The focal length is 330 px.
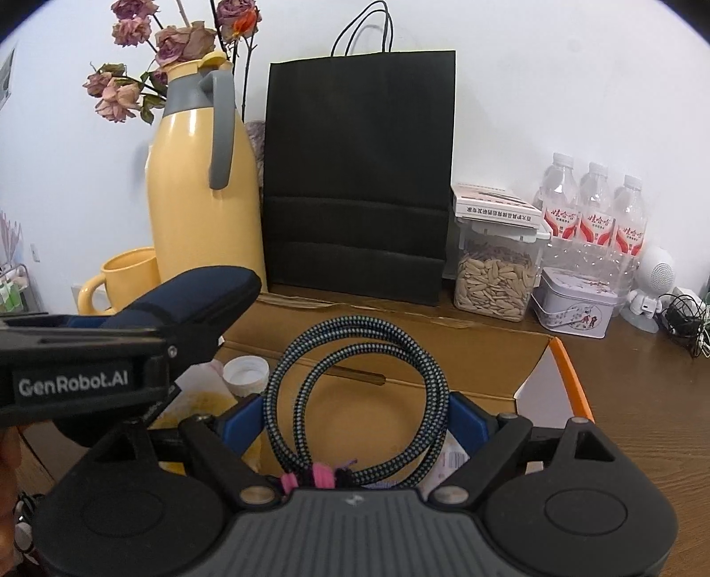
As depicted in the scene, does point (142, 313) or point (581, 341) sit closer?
point (142, 313)

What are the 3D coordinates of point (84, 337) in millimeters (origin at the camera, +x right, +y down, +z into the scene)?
(-78, 5, 71)

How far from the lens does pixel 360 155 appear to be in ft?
1.226

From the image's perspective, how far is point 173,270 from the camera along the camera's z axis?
337 millimetres

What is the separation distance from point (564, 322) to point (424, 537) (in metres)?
0.407

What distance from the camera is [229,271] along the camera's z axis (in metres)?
0.178

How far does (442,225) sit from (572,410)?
272mm

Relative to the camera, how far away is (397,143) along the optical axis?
35.1cm

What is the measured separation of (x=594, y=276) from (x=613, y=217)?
0.099 metres

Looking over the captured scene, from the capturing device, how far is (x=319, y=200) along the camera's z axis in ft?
1.359

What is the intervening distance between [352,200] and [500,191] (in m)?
0.215

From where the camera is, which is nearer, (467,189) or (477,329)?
(477,329)

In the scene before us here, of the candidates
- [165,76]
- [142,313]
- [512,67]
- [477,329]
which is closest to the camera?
[142,313]

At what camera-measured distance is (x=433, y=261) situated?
40.1 centimetres

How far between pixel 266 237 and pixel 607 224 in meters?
0.503

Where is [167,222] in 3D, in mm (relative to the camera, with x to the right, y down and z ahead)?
(-209, -108, 312)

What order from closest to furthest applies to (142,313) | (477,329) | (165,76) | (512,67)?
1. (142,313)
2. (477,329)
3. (165,76)
4. (512,67)

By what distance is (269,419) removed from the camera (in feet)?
0.423

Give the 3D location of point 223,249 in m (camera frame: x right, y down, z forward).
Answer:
(-0.145, -0.078, 0.336)

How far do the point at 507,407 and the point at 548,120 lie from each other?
1.372ft

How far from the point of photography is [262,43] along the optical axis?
0.408m

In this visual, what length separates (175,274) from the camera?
339 millimetres

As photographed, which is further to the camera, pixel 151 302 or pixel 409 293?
pixel 409 293
